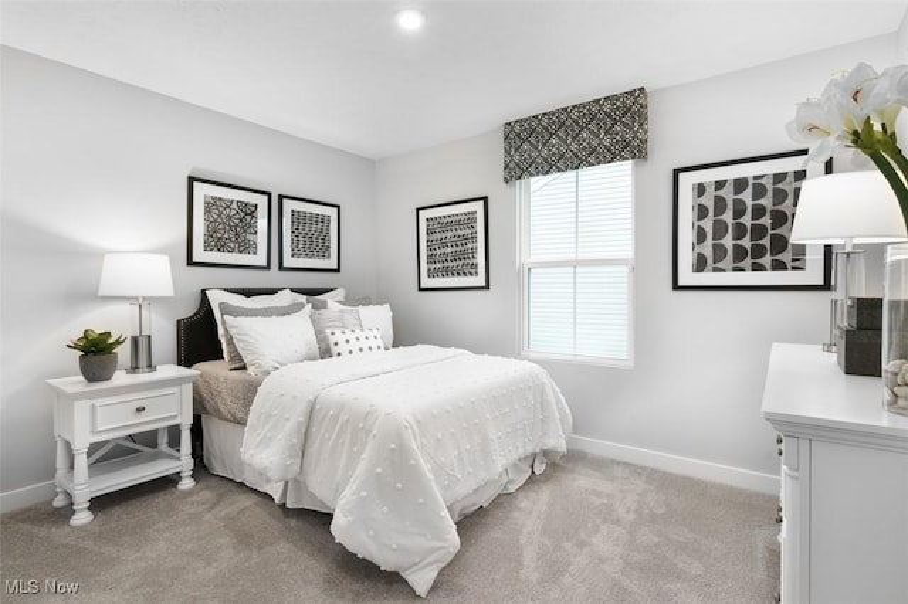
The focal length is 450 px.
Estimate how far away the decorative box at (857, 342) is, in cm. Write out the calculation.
Edge pixels: (859, 297), (859, 376)
True size ≈ 24.6 cm
Apparent size = 376 - 297 = 79 px
Depth = focal length × true size / apparent size = 450 × 24.6 / 79 = 140.1 cm
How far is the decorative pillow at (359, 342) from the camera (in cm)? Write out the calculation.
Edge pixels: (328, 343), (381, 336)
True size ≈ 37.5 cm
Apparent size = √((381 - 328)² + (343 - 336)²) = 53 px
Depth = focal length × true size / apparent size = 450 × 37.5 / 53 = 318.4 cm
